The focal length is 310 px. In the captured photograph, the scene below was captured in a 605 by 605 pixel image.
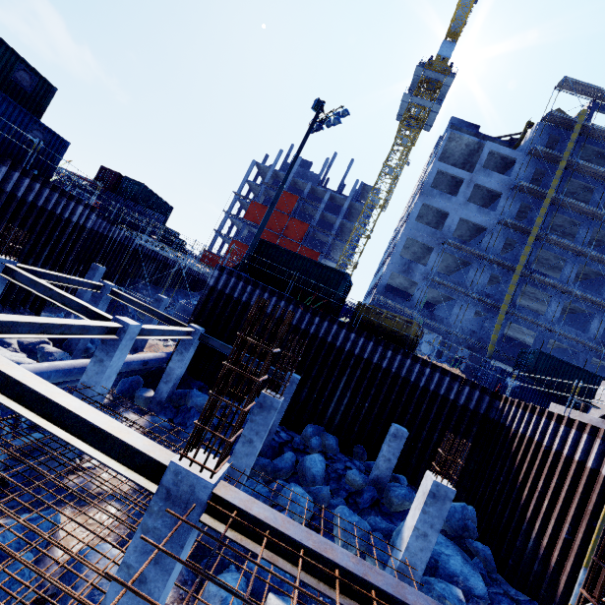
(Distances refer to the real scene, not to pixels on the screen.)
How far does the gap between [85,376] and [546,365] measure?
3031 cm

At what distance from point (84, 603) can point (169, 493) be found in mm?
1686

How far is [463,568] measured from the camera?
31.3ft

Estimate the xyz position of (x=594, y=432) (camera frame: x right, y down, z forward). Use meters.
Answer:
(9.13, 4.05, 9.85)

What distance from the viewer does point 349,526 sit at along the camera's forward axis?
397 inches

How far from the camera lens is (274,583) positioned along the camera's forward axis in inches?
298

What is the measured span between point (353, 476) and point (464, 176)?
3168 centimetres

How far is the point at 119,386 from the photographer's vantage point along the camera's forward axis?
15.2 m

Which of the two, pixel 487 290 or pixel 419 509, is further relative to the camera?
pixel 487 290

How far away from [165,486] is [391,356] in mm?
13497

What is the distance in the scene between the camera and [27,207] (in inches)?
574

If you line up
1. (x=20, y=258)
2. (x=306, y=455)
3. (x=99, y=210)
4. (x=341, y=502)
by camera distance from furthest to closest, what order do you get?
(x=99, y=210)
(x=20, y=258)
(x=306, y=455)
(x=341, y=502)

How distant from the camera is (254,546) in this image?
3.85m

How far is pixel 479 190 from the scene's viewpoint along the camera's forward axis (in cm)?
3385

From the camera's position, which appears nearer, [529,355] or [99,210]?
[529,355]

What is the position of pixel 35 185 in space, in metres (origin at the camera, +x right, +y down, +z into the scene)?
(-12.31, -5.42, 14.52)

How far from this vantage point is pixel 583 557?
863cm

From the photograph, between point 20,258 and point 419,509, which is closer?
point 419,509

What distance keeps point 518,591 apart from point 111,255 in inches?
1204

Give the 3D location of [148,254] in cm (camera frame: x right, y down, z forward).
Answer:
(-1486, -466, 3032)

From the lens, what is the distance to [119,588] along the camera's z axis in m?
3.74

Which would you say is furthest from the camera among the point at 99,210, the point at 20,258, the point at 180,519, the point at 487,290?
the point at 487,290

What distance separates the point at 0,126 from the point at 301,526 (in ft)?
67.1
